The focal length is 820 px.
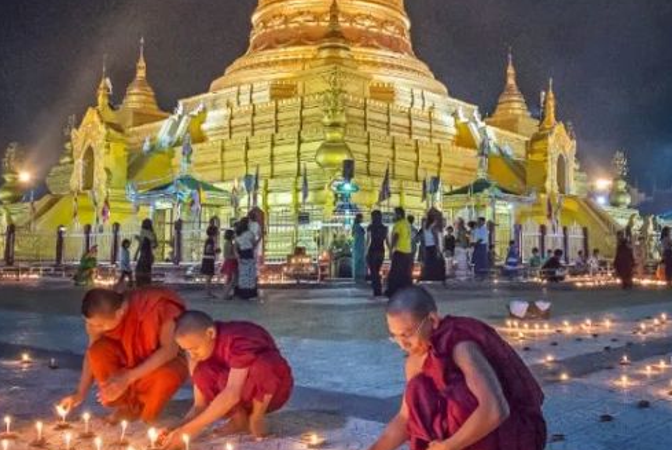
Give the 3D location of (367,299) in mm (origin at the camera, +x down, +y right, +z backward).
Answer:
(1479, 651, -17043)

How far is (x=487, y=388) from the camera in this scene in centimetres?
401

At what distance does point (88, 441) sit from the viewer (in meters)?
5.35

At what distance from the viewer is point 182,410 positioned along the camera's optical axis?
20.5 feet

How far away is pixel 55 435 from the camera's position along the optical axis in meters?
5.47

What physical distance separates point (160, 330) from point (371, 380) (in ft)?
7.07

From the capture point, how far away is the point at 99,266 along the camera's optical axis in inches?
1189

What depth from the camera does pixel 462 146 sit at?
39.5 m

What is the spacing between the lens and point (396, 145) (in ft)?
117

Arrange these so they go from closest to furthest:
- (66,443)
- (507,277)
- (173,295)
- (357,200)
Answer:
(66,443) → (173,295) → (507,277) → (357,200)

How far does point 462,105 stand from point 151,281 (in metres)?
26.5

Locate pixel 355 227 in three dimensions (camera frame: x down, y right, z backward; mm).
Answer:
(43, 509, -21587)

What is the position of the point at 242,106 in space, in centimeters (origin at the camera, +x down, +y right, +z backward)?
(-554, -436, -3824)

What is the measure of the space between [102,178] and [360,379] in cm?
3299

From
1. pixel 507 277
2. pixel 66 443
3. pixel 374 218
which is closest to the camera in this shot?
pixel 66 443

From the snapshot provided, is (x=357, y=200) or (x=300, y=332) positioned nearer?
(x=300, y=332)

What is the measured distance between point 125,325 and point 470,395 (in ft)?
9.50

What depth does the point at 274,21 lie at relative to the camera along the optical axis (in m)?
41.4

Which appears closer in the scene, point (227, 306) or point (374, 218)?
point (227, 306)

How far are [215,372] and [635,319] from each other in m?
8.87

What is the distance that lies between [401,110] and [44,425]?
107 feet

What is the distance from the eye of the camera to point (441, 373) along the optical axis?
4164 millimetres

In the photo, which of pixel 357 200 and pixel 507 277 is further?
pixel 357 200
